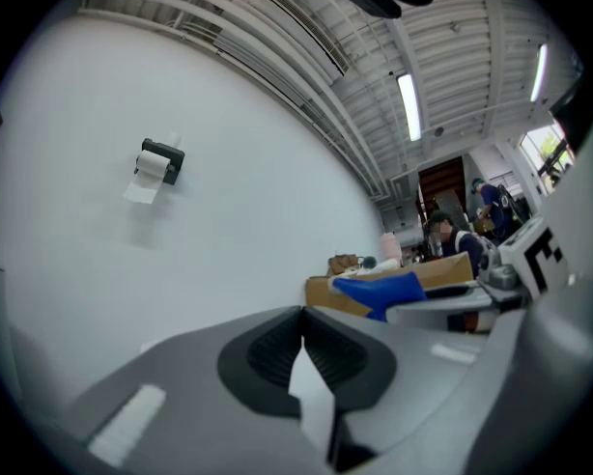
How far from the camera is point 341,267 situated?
1.029 metres

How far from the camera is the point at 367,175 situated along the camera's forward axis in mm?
2868

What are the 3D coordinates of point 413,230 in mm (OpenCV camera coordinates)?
(3885, -220, 4055)

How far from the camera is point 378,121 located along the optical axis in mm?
1845

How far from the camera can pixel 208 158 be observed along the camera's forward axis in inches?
23.17

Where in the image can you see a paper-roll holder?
(158, 162)

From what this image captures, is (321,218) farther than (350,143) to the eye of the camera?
No

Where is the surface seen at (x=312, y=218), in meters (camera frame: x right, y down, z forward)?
(0.125, -0.147, 1.125)

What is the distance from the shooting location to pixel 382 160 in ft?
8.951

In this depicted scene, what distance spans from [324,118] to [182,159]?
6.656 ft

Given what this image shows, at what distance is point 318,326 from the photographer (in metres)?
0.086

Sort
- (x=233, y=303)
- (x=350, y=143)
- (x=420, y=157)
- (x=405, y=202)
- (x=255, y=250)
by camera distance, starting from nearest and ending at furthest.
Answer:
(x=233, y=303), (x=255, y=250), (x=350, y=143), (x=420, y=157), (x=405, y=202)

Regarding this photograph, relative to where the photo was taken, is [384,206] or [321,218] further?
[384,206]

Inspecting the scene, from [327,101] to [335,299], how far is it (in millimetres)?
2274

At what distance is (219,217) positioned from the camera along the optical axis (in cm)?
58.1

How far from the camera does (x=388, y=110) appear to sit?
1.630m

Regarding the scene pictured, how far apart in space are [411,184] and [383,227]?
151.4 cm

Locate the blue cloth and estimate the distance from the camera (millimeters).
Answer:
(378, 295), 141 millimeters

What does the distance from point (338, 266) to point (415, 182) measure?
4206mm
